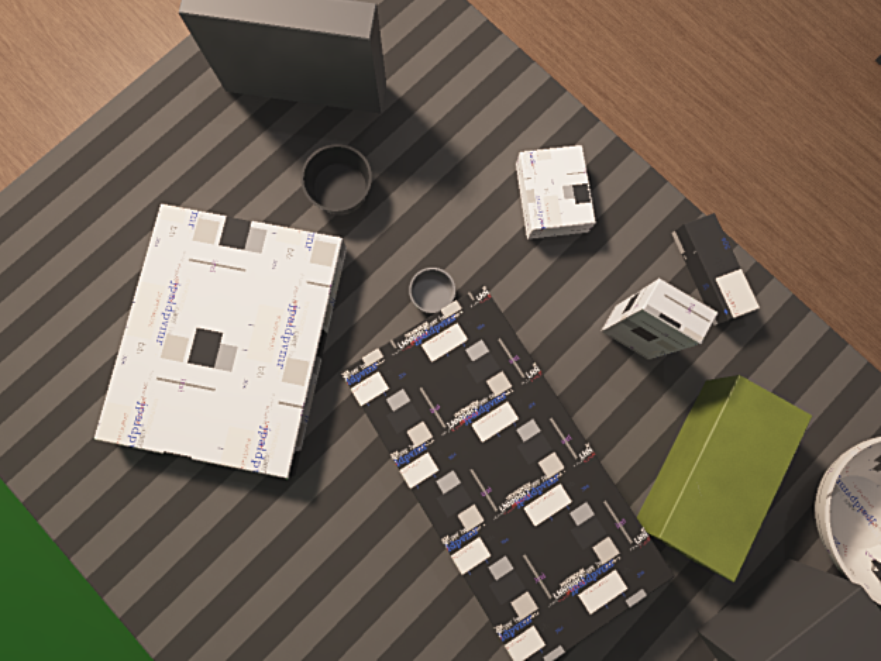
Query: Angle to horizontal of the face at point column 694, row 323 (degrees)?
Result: 0
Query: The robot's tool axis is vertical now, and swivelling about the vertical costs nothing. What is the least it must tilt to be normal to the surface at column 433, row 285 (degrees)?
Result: 0
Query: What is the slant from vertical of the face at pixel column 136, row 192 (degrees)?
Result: 90
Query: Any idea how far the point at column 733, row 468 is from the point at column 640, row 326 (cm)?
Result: 11.6
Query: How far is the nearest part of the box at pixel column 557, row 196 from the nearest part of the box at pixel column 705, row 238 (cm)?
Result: 6.9
